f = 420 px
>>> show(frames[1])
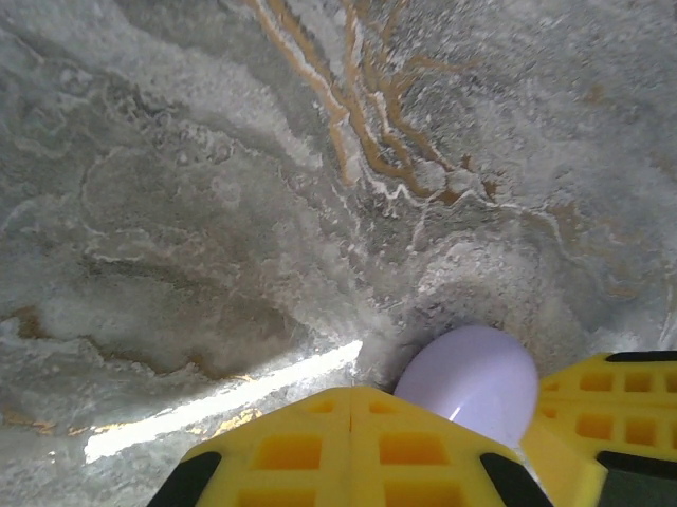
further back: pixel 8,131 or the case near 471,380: The case near 471,380.
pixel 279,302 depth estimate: 98 millimetres.
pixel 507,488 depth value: 54 millimetres.
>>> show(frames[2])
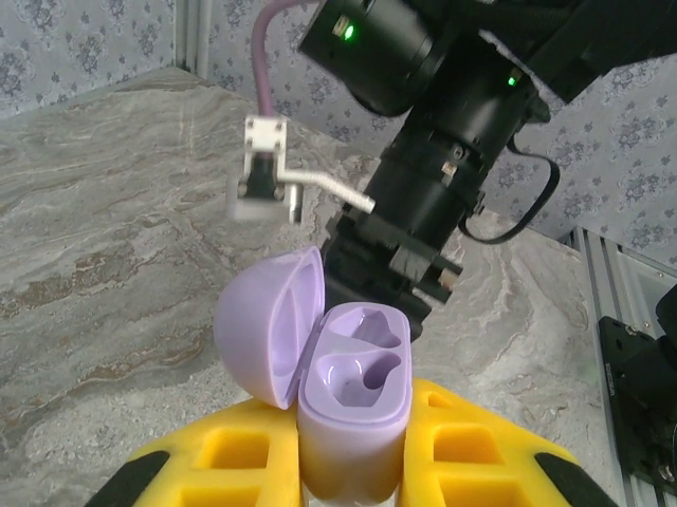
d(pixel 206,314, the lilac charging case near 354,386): 306 millimetres.
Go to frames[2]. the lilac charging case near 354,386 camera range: 80 millimetres.
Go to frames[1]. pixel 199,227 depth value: 84 millimetres.
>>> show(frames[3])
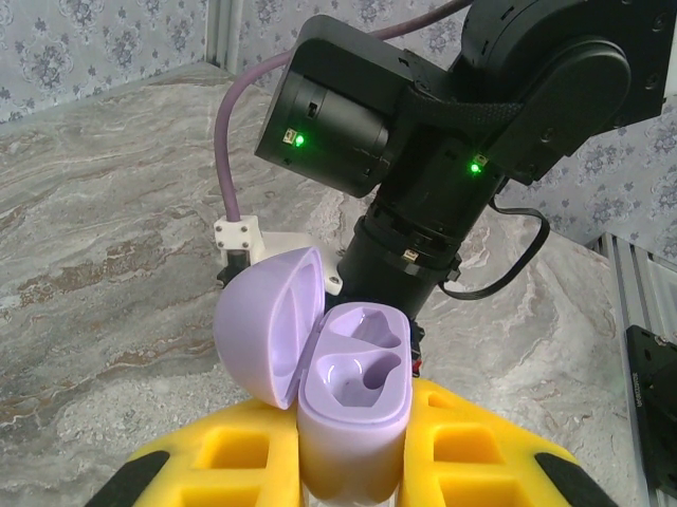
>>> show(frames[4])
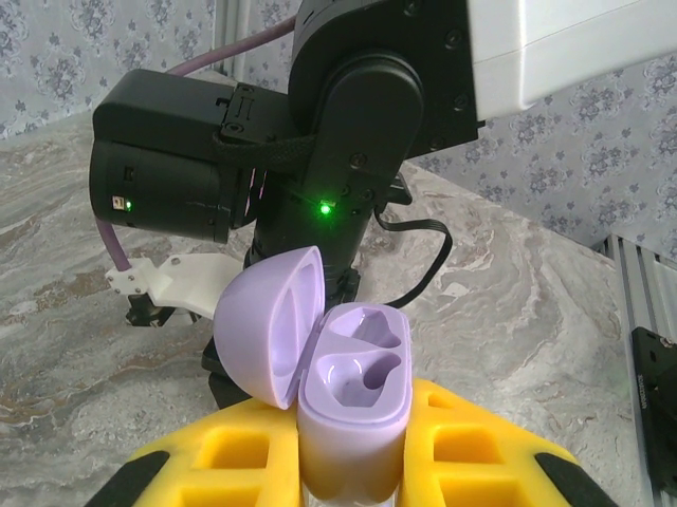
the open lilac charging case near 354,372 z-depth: 78 millimetres.
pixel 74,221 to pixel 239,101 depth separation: 215 millimetres.
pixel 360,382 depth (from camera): 79 millimetres.
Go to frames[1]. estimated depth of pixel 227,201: 86 millimetres.
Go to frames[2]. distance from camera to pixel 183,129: 558 millimetres.
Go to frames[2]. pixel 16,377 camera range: 280 millimetres.
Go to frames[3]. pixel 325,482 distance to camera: 71 millimetres.
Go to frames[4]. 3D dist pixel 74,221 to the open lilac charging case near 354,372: 416 millimetres.
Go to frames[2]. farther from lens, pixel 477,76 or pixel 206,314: Pixel 206,314.
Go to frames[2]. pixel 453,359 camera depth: 400 millimetres.
